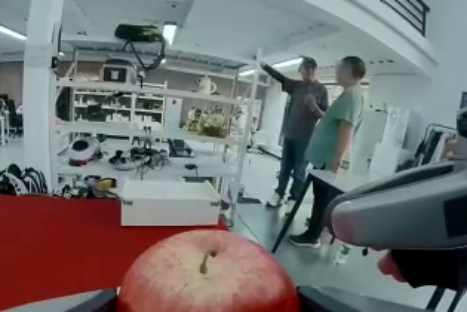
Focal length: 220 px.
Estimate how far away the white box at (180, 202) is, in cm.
54.1
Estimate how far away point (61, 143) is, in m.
4.086
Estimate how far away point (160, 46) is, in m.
1.903
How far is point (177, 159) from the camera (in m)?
2.741
